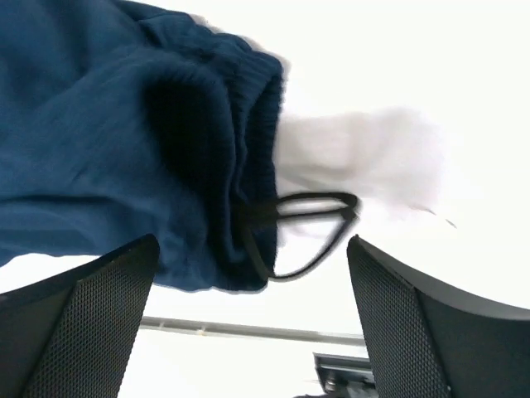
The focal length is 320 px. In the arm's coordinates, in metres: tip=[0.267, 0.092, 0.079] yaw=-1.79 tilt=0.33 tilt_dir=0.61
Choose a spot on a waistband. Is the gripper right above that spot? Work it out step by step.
Waistband: pixel (240, 166)
Going straight down, the gripper lands at: (274, 185)
Offset right in the image: about -0.016 m
Offset up in the image: about 0.018 m
Image right, in the arm's axes = (cos(yaw), sin(yaw)) = (cos(-1.79), sin(-1.79)) = (-0.217, -0.976)
Image up, in the arm's axes = (-sin(yaw), cos(yaw)) = (0.976, -0.217)
Move = offset right * image right + offset up * image up = -0.016 * (-0.217, -0.976) + 0.018 * (0.976, -0.217) = (0.021, 0.012) m
New position = tip + move = (0.267, 0.092) + (0.021, 0.012) = (0.288, 0.104) m
Length of the move = sqrt(0.021^2 + 0.012^2) = 0.024 m
Lined up (within 0.02 m)? 0.024 >= 0.02, so no
